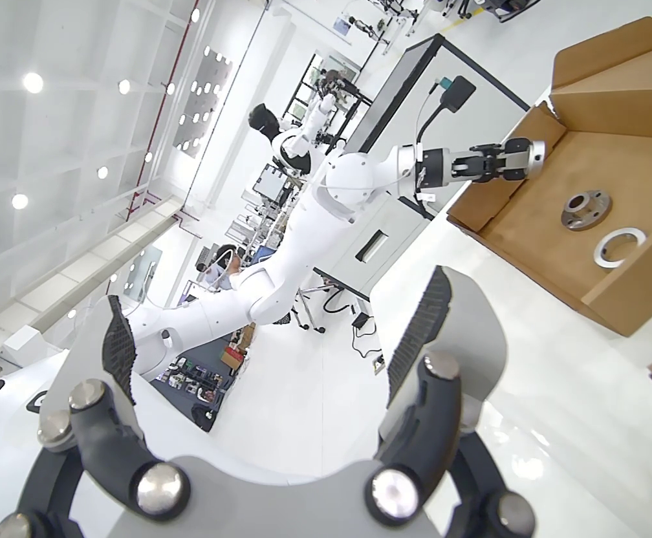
**Question:** What's the distance from my viewpoint to point <161, 266>? Use m. Use a full sentence.
**Answer:** The camera is separated from point <161, 266> by 5.87 metres.

**Question:** Distance from camera: which is greater, point <202, 401> or point <517, 192>? Use a full sentence.
**Answer:** Out of point <202, 401> and point <517, 192>, the one further from the camera is point <202, 401>.

**Question:** What's the camera depth reading for point <282, 351>? Use m. Use a full sentence.
**Answer:** The photo places point <282, 351> at a depth of 3.71 metres.

**Question:** How far does point <161, 266> sit from point <68, 250>? Use m. Use a full sentence.
**Answer:** As the crow flies, point <68, 250> to point <161, 266> is 1.60 metres.

**Question:** How far away does point <443, 140> sit from the point where this was shot? Use m. Use a full sentence.
**Answer:** Point <443, 140> has a depth from the camera of 0.91 metres.

